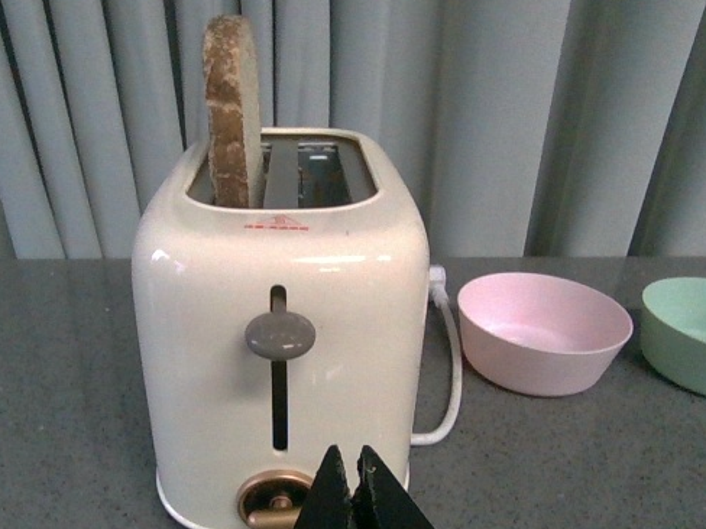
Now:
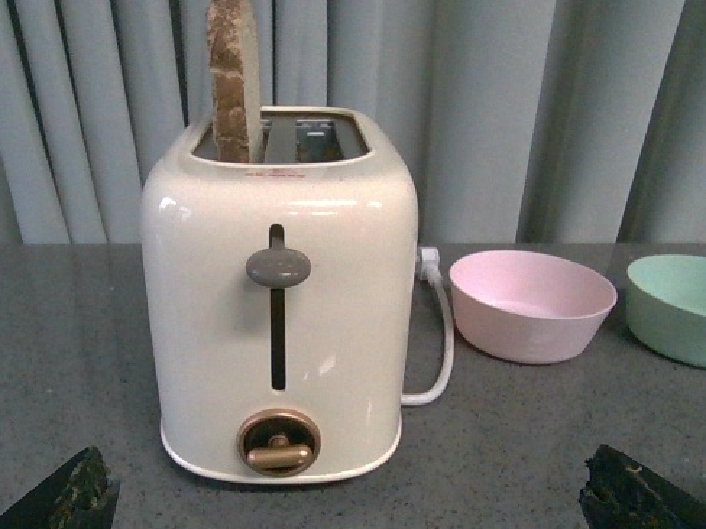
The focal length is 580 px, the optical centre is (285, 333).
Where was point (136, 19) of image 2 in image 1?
[131, 30]
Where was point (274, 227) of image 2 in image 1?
[275, 288]
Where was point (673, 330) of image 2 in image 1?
[691, 361]
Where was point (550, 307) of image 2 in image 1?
[562, 334]
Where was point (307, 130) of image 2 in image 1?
[309, 154]
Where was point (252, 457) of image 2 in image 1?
[253, 520]
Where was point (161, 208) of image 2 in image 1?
[154, 260]
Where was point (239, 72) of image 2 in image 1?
[237, 105]
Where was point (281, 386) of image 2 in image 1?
[283, 447]
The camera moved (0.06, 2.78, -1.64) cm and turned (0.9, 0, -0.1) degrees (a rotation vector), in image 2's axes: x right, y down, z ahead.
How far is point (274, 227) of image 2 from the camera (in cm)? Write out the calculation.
Match in image 1: (275, 288)
Lens distortion: small
Corrected for the turn = (275, 288) rotated by (-0.9, 0, 0.1) degrees = (275, 297)
Shift in y = 297 - 227 = 70 px
Pixels from centre = 297 - 333 = -36 px
Depth = (focal length * move down - pixels from centre * move ahead) / shift = (580 * 2.78 - (-36) * (-1.64)) / 70 = (1612.4 - 59.04) / 70 = 1553.36 / 70 = 22.2 cm
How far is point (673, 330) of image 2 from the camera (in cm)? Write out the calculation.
Match in image 1: (691, 361)
Lens distortion: small
Corrected for the turn = (691, 361) rotated by (-0.9, 0, 0.1) degrees = (691, 371)
Shift in y = 371 - 330 = 41 px
Pixels from centre = 371 - 333 = 38 px
Depth = (focal length * move down - pixels from centre * move ahead) / shift = (580 * 2.78 - 38 * (-1.64)) / 41 = (1612.4 - (-62.32)) / 41 = 1674.72 / 41 = 40.8 cm
